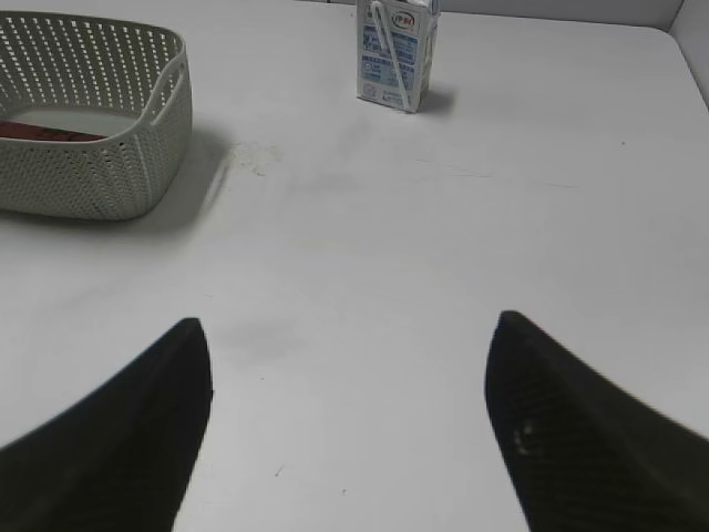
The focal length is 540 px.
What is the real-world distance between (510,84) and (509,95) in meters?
0.018

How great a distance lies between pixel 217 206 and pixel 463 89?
27.7 centimetres

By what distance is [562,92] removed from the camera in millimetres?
551

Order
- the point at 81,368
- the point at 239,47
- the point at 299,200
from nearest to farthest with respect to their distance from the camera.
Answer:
the point at 81,368 → the point at 299,200 → the point at 239,47

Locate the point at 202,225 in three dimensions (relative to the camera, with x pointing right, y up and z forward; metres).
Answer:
(-0.122, 0.016, 0.429)

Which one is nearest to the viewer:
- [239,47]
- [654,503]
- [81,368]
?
[654,503]

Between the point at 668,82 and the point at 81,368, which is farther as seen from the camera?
the point at 668,82

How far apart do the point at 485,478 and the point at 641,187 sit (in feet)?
0.959

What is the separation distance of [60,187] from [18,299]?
8.3cm

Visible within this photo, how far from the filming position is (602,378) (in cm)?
9.1

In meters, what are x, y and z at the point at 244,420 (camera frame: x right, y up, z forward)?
(-0.068, -0.106, 0.331)

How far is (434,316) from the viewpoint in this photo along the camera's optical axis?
1.249ft

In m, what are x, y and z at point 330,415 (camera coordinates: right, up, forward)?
(-0.016, -0.104, 0.334)

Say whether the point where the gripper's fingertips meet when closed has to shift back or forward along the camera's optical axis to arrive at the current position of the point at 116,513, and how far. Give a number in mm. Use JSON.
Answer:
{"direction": "back", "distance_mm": 46}

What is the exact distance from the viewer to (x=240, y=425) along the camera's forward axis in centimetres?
32.9

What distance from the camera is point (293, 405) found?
0.338 meters

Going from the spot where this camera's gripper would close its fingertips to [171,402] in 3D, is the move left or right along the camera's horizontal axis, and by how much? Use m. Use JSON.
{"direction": "left", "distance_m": 0.031}

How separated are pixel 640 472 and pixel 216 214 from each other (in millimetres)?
402

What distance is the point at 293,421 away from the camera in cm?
33.1

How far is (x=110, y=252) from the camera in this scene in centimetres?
41.0

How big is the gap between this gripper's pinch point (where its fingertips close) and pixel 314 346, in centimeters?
24.7

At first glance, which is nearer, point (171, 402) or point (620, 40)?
point (171, 402)

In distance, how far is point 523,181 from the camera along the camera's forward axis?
1.538 feet

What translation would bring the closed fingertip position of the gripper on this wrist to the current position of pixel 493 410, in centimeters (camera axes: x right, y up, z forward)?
(3.1, -1.0, -0.2)

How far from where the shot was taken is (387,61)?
0.494 metres

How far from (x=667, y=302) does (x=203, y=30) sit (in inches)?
20.83

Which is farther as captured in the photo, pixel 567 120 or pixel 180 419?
pixel 567 120
